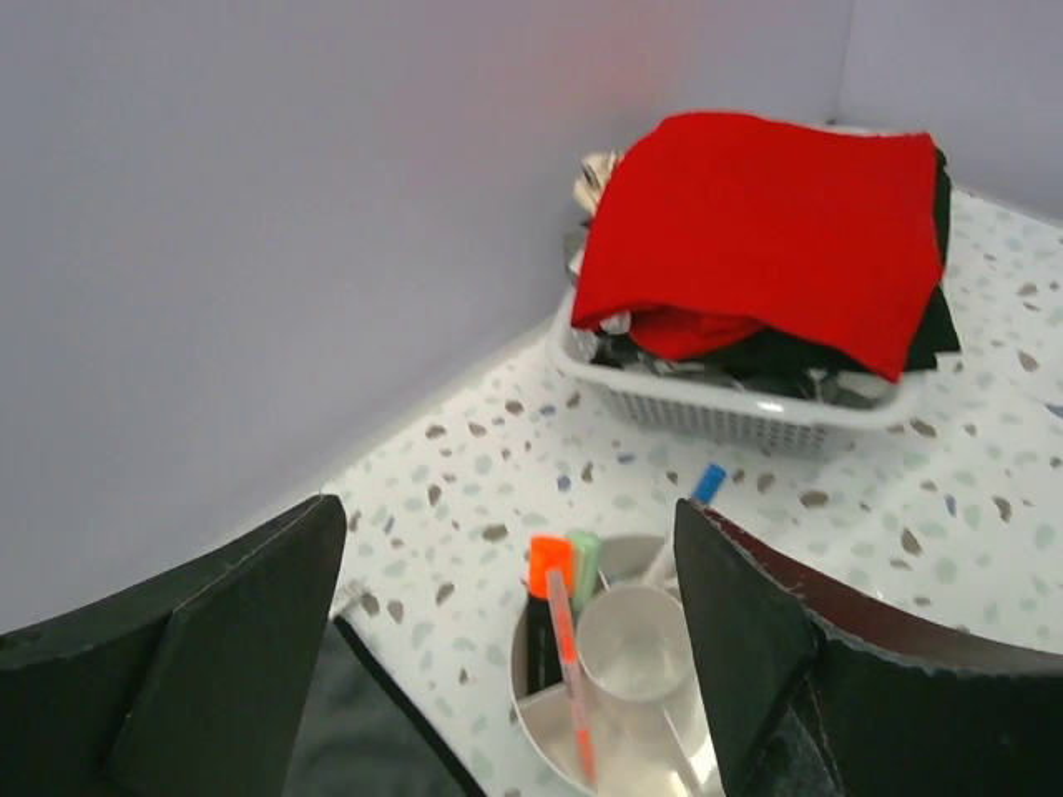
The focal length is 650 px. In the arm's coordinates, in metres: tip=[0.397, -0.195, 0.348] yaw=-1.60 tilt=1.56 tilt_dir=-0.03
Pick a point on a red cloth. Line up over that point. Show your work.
Red cloth: pixel (739, 223)
Where the gripper would land: (639, 791)
Gap right in the picture ≈ 0.122 m
Gap up in the picture ≈ 0.328 m
Picture right, in the arm's axes = (cos(yaw), sin(yaw)) = (cos(-1.60), sin(-1.60)) = (-0.029, -1.000)
Picture up, in the arm's axes = (-sin(yaw), cos(yaw)) = (1.000, -0.029)
Move = gap right × picture right + gap up × picture up = 0.122 × (-0.029, -1.000) + 0.328 × (1.000, -0.029) = (0.324, -0.132) m
Goal = tip + move = (0.397, -0.195) + (0.324, -0.132) = (0.721, -0.327) m
Length of the move = √(0.324² + (-0.132)²) = 0.350 m
Lined up before moving (within 0.02 m)? 0.350 ≥ 0.02, so no
